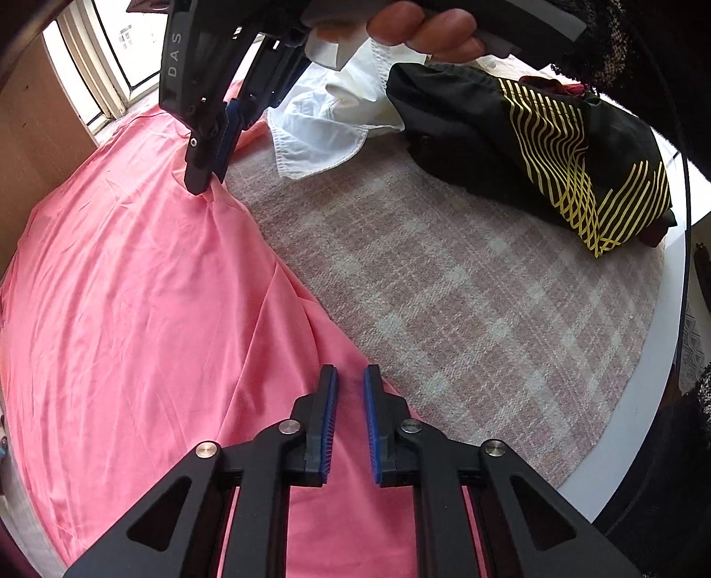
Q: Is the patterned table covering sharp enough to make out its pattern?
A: Yes, its check pattern is clearly visible.
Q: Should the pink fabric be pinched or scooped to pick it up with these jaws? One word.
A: Pinch
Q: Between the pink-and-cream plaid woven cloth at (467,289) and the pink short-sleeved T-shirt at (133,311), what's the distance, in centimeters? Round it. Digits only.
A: 22
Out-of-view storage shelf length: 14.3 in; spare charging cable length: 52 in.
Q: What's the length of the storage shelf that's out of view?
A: 14.3 in
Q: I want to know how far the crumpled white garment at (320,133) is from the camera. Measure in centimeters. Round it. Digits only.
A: 17
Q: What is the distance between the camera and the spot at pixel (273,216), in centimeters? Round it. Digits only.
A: 17
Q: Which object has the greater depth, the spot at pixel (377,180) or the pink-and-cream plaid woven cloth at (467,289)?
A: spot at pixel (377,180)
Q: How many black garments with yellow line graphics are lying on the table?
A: There is one.
